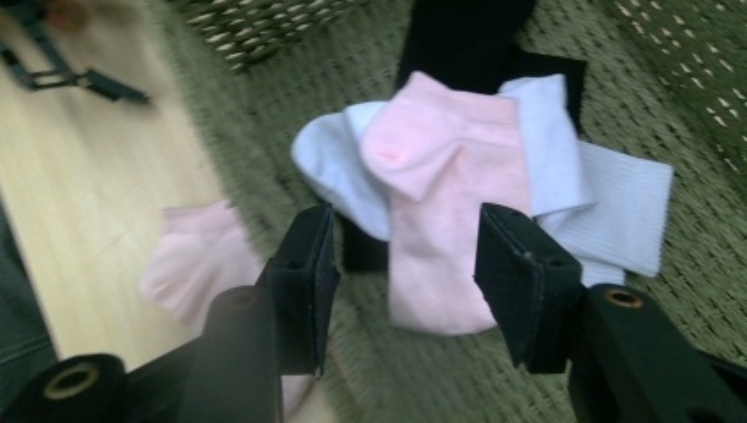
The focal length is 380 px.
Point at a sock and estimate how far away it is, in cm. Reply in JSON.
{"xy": [443, 147], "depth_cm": 21.6}
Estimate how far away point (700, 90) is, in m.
0.228
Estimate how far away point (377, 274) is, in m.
0.244
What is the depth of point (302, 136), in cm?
22.8
